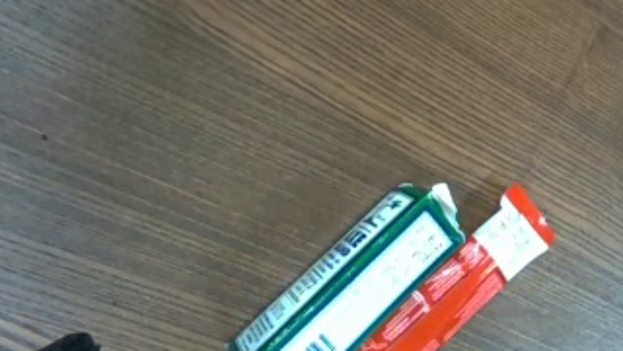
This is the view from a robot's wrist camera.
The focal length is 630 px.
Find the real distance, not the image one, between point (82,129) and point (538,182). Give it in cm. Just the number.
18.9

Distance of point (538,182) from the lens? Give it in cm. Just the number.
27.8

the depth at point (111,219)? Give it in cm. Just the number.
24.7

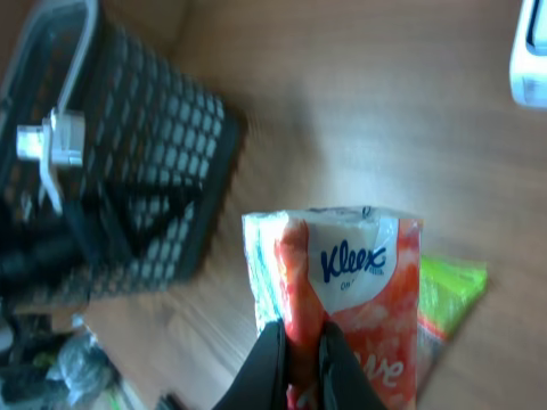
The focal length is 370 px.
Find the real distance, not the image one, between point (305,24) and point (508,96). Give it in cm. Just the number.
34.7

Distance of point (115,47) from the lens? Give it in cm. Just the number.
47.5

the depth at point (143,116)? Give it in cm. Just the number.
51.6

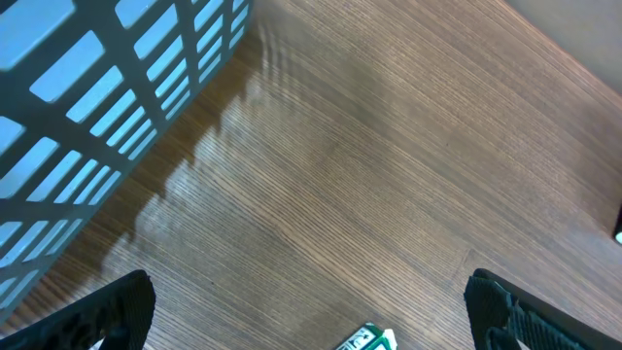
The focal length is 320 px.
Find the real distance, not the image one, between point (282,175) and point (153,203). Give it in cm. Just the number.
10.8

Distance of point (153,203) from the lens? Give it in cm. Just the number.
25.3

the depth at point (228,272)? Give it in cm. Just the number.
25.4

